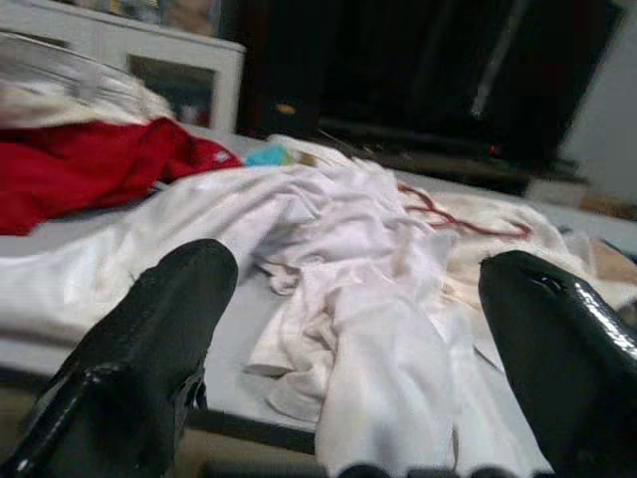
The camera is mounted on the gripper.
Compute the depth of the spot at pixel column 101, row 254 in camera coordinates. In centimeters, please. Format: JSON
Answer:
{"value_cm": 27.2}
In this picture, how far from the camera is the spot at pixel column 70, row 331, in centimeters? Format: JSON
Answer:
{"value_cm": 22.0}
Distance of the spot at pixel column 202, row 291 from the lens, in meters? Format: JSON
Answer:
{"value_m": 0.083}
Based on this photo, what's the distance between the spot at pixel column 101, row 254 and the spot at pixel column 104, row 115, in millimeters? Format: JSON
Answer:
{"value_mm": 273}
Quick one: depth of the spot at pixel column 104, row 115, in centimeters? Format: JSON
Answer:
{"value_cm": 46.8}
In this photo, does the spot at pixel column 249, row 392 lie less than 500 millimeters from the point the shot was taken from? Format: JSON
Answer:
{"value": true}
